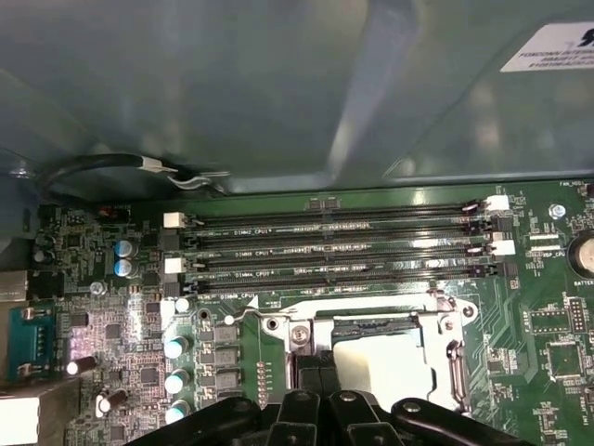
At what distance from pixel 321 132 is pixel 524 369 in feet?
0.496

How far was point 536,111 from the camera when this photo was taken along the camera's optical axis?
0.108m

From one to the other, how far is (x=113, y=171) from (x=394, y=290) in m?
0.132

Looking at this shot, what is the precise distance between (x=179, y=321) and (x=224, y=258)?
0.036 meters

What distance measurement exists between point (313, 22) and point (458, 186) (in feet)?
0.459

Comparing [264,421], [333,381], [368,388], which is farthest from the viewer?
[368,388]

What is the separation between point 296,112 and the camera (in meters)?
0.106

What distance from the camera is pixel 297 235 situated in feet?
0.586

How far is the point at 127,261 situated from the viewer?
0.553 feet

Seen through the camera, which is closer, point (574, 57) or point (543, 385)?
point (574, 57)

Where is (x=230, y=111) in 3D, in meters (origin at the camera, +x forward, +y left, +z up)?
(0.104, 0.018, 0.032)

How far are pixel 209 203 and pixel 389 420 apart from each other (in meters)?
0.122

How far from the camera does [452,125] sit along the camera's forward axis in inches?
4.59

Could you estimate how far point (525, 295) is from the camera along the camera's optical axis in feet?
0.587

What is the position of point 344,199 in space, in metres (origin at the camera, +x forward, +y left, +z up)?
(0.182, -0.024, 0.014)

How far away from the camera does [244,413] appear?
10.2cm

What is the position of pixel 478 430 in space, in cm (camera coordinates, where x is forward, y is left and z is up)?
(9.6, -4.8, -5.3)

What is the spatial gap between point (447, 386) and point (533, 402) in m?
0.045

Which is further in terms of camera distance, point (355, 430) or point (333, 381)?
point (333, 381)

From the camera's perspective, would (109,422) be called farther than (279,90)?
Yes

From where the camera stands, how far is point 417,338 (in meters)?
0.168

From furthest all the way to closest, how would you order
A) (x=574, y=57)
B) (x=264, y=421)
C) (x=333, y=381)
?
(x=333, y=381)
(x=264, y=421)
(x=574, y=57)

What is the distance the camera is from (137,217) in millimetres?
180
